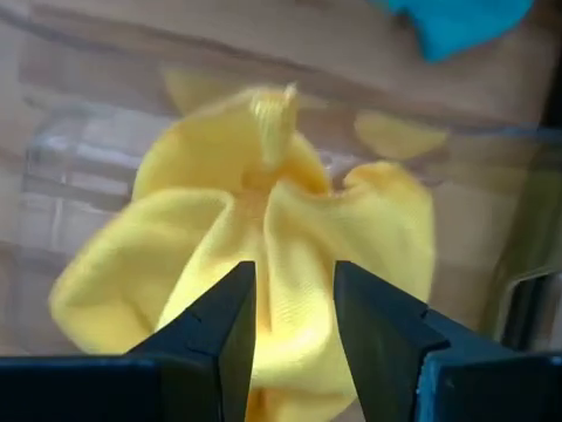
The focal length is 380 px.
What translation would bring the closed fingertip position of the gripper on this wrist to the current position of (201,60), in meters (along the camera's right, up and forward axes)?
(-0.050, 0.103, 0.101)

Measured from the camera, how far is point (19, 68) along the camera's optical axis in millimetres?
192

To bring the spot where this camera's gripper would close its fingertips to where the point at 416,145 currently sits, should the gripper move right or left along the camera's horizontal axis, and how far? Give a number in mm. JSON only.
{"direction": "right", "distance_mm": 78}

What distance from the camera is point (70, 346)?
0.209m

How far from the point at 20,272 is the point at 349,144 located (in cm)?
20.1

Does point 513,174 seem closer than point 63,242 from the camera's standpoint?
No

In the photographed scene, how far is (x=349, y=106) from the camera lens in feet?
0.751

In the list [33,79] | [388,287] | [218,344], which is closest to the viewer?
[218,344]

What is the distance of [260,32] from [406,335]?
19.6cm

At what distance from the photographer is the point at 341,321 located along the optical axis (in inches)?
3.85

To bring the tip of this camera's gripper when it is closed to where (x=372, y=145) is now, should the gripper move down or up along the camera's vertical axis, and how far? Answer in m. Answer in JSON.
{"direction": "up", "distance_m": 0.058}

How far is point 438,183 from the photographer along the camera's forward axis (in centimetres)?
24.4

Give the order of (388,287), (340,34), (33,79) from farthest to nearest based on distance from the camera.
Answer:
1. (340,34)
2. (33,79)
3. (388,287)

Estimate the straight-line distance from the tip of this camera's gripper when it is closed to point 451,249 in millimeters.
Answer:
175

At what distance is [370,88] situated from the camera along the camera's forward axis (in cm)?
23.0

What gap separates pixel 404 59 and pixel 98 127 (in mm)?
183

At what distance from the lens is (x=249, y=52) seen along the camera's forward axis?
0.215 m

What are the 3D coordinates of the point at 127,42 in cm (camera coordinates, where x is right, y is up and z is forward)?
(-8.4, 9.1, 20.2)

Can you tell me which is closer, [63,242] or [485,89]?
[63,242]

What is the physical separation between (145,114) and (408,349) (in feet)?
0.619

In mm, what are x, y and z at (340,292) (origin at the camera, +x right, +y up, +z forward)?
(15, -21, 99)

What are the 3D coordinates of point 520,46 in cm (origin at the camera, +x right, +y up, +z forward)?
(15.1, 10.4, 24.6)

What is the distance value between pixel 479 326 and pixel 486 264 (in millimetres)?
43

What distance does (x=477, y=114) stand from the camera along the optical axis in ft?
0.803

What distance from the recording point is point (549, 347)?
0.253 m

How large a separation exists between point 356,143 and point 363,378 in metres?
0.169
